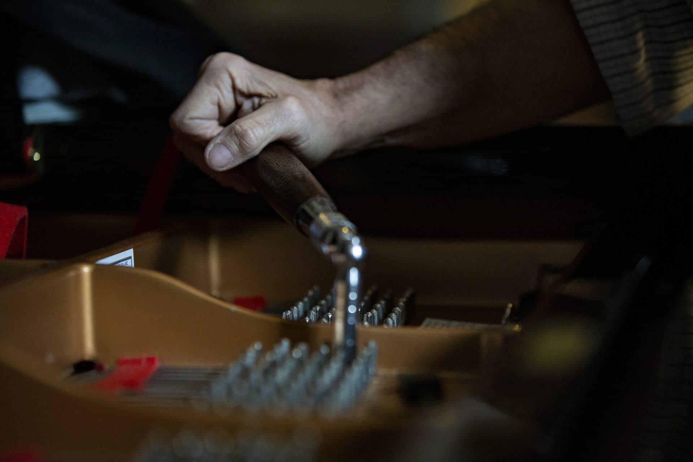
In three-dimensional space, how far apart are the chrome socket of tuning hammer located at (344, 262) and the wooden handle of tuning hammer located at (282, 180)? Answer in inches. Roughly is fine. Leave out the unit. 5
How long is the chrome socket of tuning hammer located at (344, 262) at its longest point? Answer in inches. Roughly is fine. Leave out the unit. 3
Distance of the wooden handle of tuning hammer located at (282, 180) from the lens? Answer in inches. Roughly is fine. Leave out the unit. 24
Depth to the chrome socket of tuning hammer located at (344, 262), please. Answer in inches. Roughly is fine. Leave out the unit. 20
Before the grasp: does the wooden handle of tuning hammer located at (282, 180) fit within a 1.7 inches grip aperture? Yes
